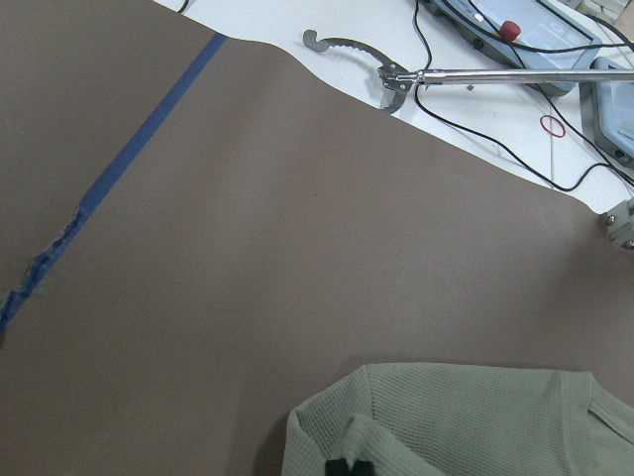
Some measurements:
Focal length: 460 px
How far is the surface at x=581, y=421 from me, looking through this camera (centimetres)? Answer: 29.6
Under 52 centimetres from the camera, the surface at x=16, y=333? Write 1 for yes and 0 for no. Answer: 1
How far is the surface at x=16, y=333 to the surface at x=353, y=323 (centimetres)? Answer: 17.8
